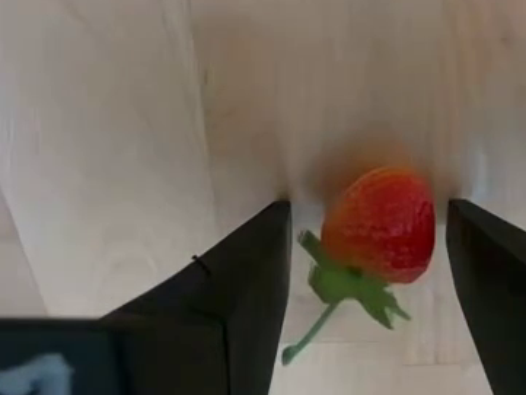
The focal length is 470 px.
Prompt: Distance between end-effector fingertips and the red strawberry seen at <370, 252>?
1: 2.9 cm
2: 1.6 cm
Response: 2: 1.6 cm

